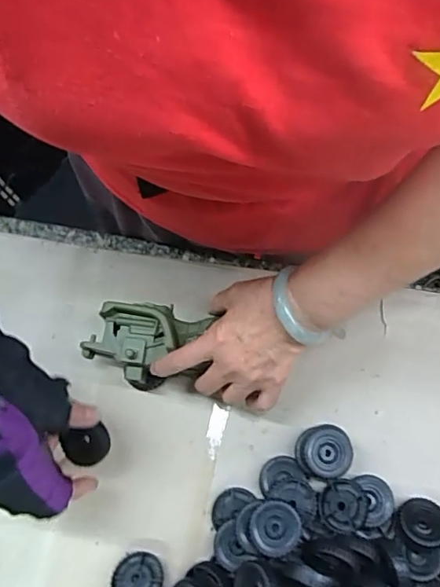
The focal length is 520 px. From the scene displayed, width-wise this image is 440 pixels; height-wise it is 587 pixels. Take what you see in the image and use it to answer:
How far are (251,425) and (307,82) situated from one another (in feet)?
1.243

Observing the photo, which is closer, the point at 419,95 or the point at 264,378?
the point at 419,95

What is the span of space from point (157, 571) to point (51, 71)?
0.425m

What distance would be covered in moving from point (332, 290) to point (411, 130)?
0.570 ft

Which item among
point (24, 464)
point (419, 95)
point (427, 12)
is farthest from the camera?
point (24, 464)

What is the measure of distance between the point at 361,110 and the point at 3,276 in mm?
480

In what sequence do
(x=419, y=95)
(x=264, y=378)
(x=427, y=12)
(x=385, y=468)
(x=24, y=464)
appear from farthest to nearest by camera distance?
(x=385, y=468), (x=264, y=378), (x=24, y=464), (x=419, y=95), (x=427, y=12)

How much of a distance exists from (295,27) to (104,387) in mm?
427

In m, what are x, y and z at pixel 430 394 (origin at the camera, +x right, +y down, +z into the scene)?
(0.212, 0.102, 0.506)

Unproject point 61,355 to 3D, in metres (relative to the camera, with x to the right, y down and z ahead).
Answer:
(-0.159, 0.063, 0.555)

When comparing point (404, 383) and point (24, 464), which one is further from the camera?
point (404, 383)

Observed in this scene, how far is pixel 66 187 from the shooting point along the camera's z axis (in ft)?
4.813

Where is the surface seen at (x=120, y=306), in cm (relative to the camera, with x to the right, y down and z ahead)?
(-8.8, 1.2, 48.7)

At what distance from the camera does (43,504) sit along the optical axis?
1.321ft

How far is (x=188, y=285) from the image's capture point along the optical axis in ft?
1.861

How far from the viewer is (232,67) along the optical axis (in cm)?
19.5

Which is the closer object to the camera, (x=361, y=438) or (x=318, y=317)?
(x=318, y=317)

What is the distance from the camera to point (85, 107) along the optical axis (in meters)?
0.208

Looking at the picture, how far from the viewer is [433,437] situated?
494mm

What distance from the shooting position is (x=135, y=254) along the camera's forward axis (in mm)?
588

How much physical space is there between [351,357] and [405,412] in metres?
0.074

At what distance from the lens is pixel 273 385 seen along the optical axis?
1.461 feet

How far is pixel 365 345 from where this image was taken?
526 millimetres
